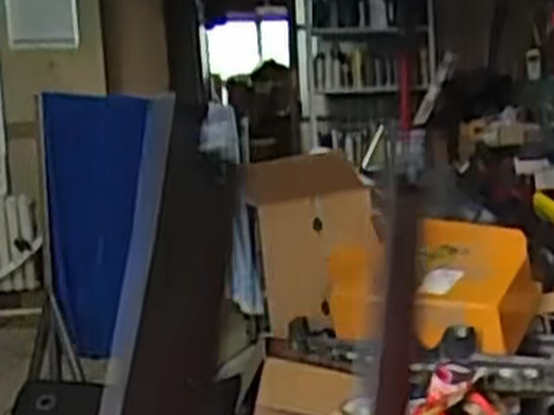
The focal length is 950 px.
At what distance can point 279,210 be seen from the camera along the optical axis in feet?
8.48

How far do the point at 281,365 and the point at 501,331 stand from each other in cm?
55.1

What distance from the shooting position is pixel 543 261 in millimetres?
2533

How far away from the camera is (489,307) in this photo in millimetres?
2293

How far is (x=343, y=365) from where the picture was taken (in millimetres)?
2419

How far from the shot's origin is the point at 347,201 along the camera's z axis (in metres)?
2.54

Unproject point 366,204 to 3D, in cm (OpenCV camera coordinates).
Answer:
(24.2, -0.8, 257.1)

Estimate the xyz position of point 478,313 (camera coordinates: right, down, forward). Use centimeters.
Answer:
(48.7, 25.6, 226.9)

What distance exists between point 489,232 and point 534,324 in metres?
0.27

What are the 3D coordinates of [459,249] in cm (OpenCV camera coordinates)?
(45.9, 10.5, 237.3)

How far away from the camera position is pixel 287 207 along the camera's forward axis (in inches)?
102.41

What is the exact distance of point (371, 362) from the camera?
2380mm

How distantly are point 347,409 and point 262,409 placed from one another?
24.3 cm

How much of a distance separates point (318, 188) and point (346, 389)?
1.685 ft

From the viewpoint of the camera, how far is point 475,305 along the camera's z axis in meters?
2.29

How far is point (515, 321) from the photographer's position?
2.34 metres
